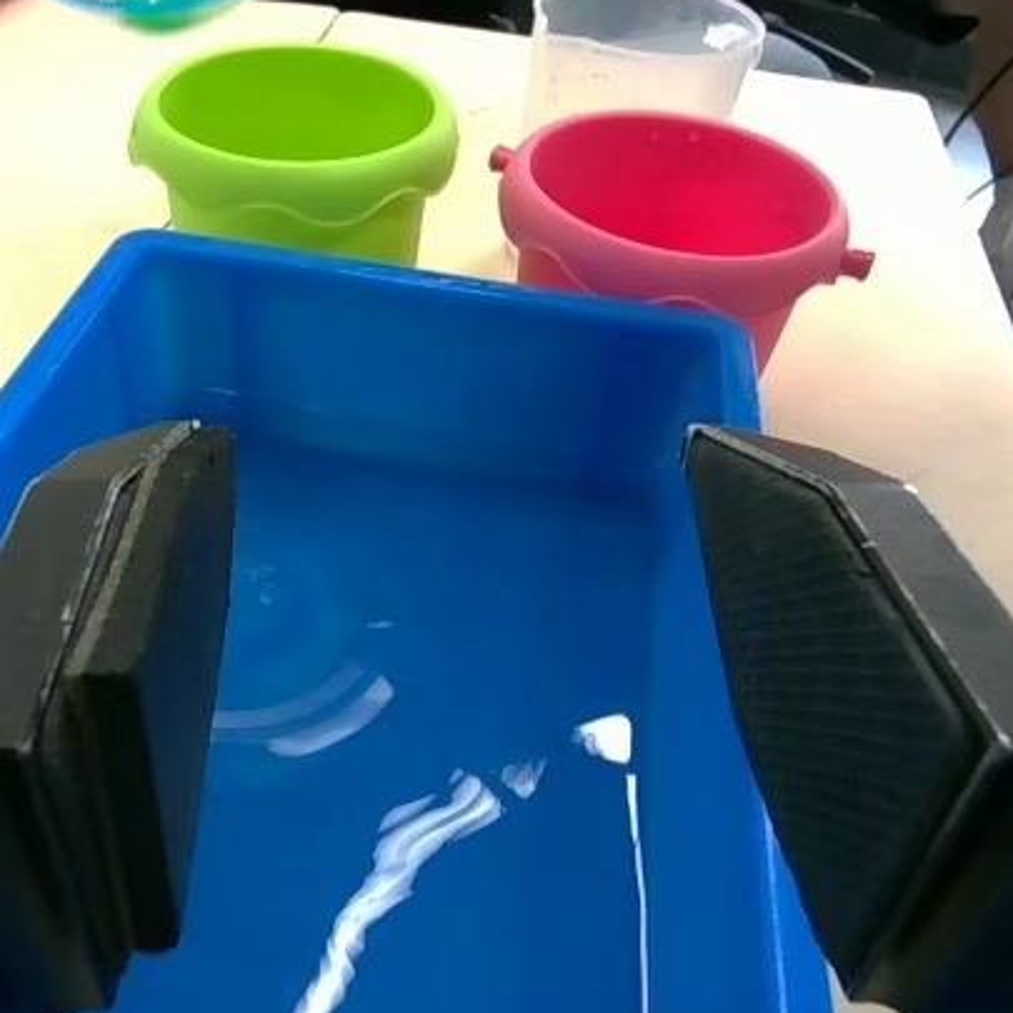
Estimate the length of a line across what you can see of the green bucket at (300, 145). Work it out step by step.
True span ~ 11.1 cm
Opposite edges: (135, 119), (452, 169)
Span in pixels = sqrt((452 - 135)**2 + (169 - 119)**2) = 321 px
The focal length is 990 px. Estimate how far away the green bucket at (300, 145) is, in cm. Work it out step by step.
Depth = focal length * true span / span in pixels = 990 * 11.1 / 321 = 34.2 cm
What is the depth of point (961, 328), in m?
0.439
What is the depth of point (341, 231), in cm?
33.7
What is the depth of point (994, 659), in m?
0.058
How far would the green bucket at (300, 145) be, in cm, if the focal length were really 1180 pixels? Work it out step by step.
Depth = focal length * true span / span in pixels = 1180 * 11.1 / 321 = 40.8 cm
